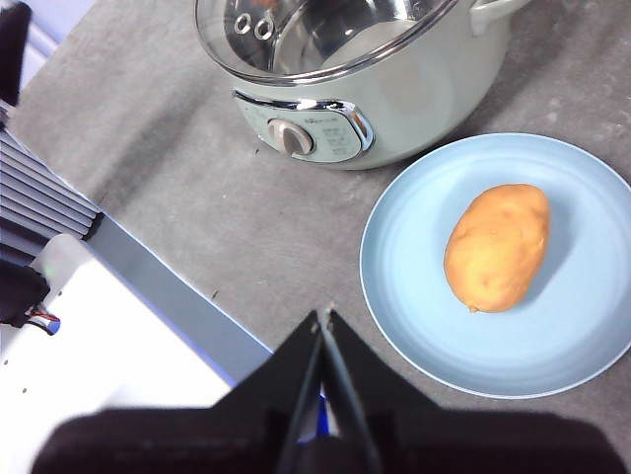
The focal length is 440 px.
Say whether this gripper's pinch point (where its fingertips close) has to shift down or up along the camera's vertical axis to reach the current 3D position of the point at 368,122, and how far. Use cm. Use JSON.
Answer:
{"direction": "up", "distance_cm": 10.9}

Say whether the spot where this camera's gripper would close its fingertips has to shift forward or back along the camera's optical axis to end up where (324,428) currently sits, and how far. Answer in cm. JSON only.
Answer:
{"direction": "forward", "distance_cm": 6.6}

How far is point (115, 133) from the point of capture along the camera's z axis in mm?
577

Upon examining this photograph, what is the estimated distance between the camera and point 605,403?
28.4 cm

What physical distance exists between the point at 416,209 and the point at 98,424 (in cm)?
34.2

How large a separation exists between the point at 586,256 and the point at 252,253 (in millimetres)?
278

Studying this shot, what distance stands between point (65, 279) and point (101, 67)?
33.3 centimetres

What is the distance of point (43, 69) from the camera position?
0.709 metres

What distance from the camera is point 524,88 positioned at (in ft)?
1.282

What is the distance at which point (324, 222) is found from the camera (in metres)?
0.413

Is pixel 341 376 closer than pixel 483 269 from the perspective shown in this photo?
Yes

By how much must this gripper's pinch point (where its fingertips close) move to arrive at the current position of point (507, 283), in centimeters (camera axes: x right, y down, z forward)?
(11.9, 0.5, 15.5)

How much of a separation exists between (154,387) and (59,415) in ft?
0.361

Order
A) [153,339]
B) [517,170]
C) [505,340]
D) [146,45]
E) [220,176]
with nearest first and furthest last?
[505,340] → [517,170] → [153,339] → [220,176] → [146,45]

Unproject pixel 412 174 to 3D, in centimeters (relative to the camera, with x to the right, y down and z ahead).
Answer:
(7.5, -5.2, 37.3)

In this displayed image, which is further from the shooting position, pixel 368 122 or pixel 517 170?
pixel 517 170

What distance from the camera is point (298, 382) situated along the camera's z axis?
88mm

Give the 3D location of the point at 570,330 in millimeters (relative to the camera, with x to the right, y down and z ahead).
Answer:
(168, 64, 304)

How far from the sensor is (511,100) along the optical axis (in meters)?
0.391

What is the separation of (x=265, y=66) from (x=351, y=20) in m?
0.129

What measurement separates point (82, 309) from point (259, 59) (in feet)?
1.031

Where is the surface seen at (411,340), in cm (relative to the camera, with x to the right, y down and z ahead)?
(6.7, 7.9, 33.6)

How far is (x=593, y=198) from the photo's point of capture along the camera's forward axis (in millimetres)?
328

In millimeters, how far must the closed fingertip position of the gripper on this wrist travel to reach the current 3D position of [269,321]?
271

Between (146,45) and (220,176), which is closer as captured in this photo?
(220,176)

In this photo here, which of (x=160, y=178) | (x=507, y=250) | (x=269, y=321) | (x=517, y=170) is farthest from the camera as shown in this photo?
(x=160, y=178)

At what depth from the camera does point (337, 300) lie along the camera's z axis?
0.379 m
